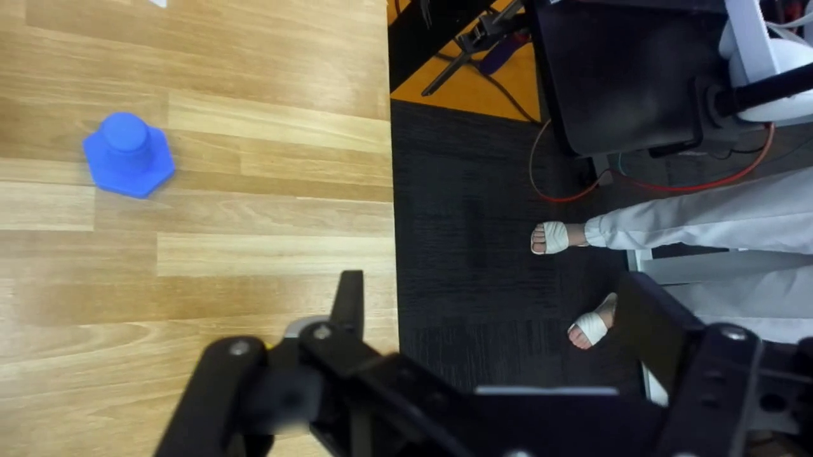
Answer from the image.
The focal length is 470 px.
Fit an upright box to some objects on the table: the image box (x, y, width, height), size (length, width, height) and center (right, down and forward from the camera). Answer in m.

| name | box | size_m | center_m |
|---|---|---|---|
| blue plastic hexagonal knob | [83, 112, 92, 87] | [0.041, 0.036, 0.059] | [-0.153, -0.039, 0.259] |

